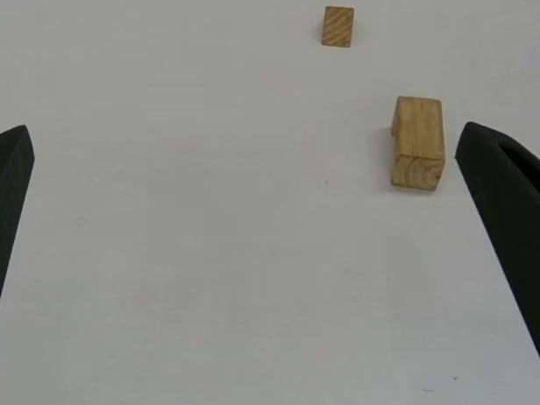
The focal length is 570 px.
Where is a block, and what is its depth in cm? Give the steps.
Position in the image: (415, 126)
Edge pixels: (394, 143), (443, 143)
Size in pixels = 443 - 394 = 49 px
Real size ~ 3.2 cm
Distance from the camera = focal length * real size / size in pixels = 570 * 3.2 / 49 = 37.2 cm
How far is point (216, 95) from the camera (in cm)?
45.5
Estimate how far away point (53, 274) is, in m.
0.342
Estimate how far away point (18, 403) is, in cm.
28.8
